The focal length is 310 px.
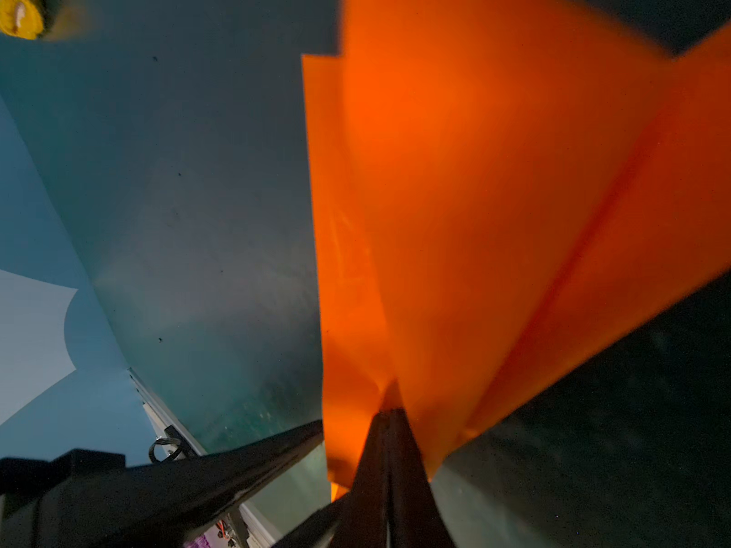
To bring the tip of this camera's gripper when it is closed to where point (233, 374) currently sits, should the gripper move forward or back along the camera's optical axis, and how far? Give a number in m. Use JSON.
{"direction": "forward", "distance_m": 0.095}

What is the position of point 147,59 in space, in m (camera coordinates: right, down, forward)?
(-0.086, -0.080, 0.121)

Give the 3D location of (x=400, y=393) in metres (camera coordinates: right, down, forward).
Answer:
(0.011, 0.032, 0.090)

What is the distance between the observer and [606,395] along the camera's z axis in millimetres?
54

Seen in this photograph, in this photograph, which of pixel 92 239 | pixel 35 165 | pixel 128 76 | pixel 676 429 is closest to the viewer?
pixel 676 429

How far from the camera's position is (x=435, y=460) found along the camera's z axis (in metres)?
0.093

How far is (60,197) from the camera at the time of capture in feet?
1.344

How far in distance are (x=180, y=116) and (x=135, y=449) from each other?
2.395 feet

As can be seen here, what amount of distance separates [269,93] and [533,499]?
0.117 metres

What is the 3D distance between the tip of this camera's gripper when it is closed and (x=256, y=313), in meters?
0.072

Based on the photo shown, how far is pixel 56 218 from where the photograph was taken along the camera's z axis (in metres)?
0.488

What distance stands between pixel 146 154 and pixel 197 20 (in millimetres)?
89

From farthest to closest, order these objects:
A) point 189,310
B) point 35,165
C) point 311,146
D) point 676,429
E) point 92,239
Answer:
point 35,165 → point 92,239 → point 189,310 → point 311,146 → point 676,429

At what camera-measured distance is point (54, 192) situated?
42.8 centimetres

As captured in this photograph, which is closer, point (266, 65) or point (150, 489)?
point (266, 65)

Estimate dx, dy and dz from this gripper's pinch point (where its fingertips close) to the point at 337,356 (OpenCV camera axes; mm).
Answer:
(-13, -20, 5)

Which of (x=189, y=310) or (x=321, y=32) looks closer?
(x=321, y=32)

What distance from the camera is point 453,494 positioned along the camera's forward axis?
9.4 cm

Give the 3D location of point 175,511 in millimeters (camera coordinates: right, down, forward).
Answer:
(-63, 74, 110)

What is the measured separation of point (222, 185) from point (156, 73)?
5.1 centimetres

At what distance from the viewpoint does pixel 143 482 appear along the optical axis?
107mm

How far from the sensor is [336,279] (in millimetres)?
90

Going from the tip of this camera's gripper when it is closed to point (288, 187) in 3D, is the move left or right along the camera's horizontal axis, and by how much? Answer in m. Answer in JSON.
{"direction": "left", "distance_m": 0.027}

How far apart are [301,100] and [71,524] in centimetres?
12.5

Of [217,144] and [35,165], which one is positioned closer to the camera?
[217,144]

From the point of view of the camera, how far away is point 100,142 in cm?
20.1

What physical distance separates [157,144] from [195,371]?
0.566 ft
